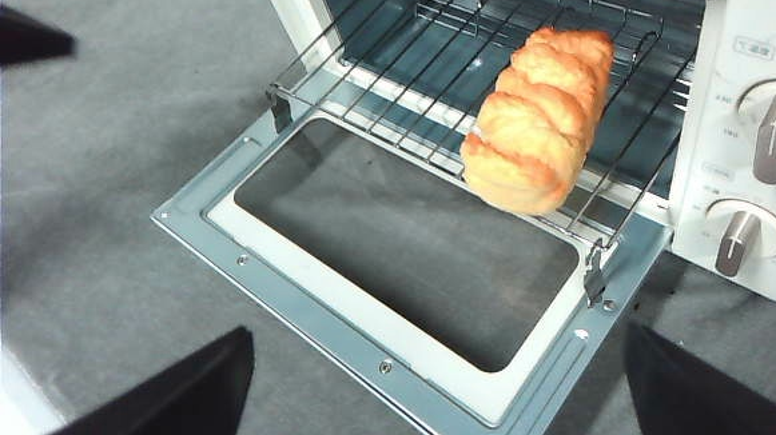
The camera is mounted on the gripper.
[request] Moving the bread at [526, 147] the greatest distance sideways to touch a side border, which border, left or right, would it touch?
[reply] left
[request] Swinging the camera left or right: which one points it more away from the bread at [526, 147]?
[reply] left
